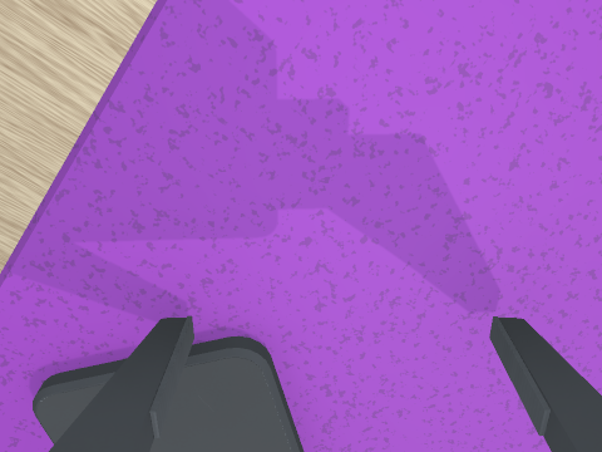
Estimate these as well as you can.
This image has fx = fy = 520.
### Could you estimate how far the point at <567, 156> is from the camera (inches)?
about 5.0 inches

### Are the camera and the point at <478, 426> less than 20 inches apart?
yep

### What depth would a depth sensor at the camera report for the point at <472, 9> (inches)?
about 4.4 inches

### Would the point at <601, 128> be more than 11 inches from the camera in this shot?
nope

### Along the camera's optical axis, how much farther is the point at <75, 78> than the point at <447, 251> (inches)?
about 26.3 inches

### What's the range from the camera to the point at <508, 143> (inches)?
about 4.9 inches

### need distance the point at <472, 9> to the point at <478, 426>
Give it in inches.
about 5.0 inches

